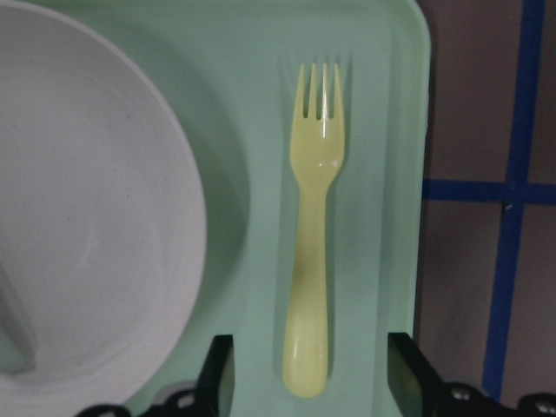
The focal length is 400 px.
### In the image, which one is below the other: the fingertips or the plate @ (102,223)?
The fingertips.

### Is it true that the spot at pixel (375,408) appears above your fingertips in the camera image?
No.

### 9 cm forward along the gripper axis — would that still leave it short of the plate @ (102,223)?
No.

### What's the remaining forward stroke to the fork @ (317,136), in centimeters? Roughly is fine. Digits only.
4

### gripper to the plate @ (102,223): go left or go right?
left

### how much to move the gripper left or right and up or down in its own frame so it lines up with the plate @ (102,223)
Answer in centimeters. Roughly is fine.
10 to the left and 5 up

